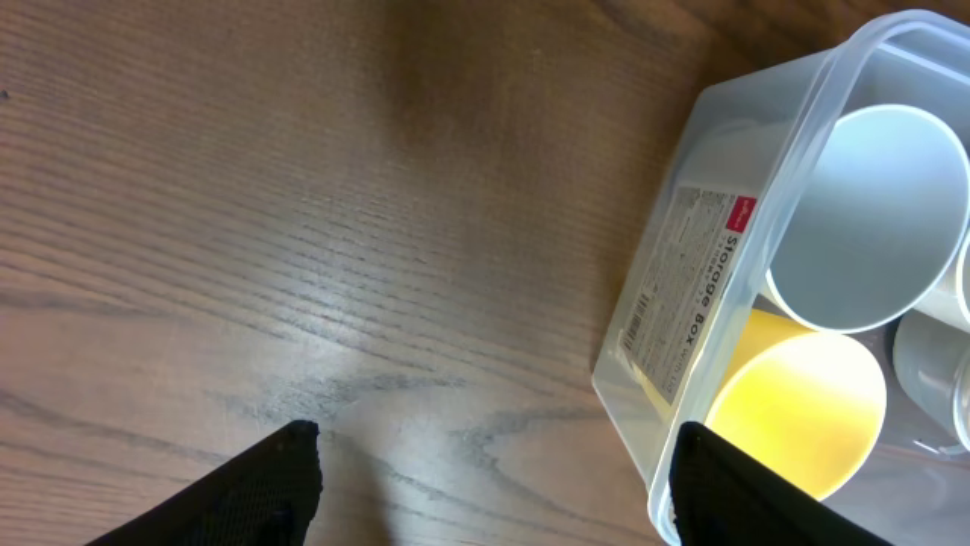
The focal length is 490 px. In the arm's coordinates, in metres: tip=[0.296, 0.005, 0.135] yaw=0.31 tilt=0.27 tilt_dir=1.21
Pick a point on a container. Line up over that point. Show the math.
Container: at (901, 62)
Spot straight below the gripper: (435, 268)
Offset right in the picture ≈ 0.142 m
Offset up in the picture ≈ 0.085 m
Picture right, in the arm's axes = (cos(yaw), sin(yaw)) = (cos(0.31), sin(0.31)) = (0.952, 0.305)
Picture up, in the arm's axes = (-sin(yaw), cos(yaw)) = (-0.305, 0.952)
Move = offset right · picture right + offset up · picture up = 0.142 · (0.952, 0.305) + 0.085 · (-0.305, 0.952) = (0.109, 0.124) m
Target = tip + move = (0.296, 0.005) + (0.109, 0.124) = (0.405, 0.129) m
Length of the move = √(0.109² + 0.124²) = 0.165 m
Already lined up (within 0.02 m)? 0.165 ≥ 0.02, so no
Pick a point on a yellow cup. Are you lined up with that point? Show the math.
Yellow cup: at (799, 402)
Spot straight below the gripper: (435, 268)
Offset right in the picture ≈ 0.146 m
Offset up in the picture ≈ -0.045 m
Picture right, in the arm's axes = (cos(yaw), sin(yaw)) = (cos(0.31), sin(0.31)) = (0.952, 0.305)
Picture up, in the arm's axes = (-sin(yaw), cos(yaw)) = (-0.305, 0.952)
Move = offset right · picture right + offset up · picture up = 0.146 · (0.952, 0.305) + (-0.045) · (-0.305, 0.952) = (0.153, 0.002) m
Target = tip + move = (0.296, 0.005) + (0.153, 0.002) = (0.449, 0.007) m
Length of the move = √(0.153² + 0.002²) = 0.153 m
Lined up (within 0.02 m)? 0.153 ≥ 0.02, so no
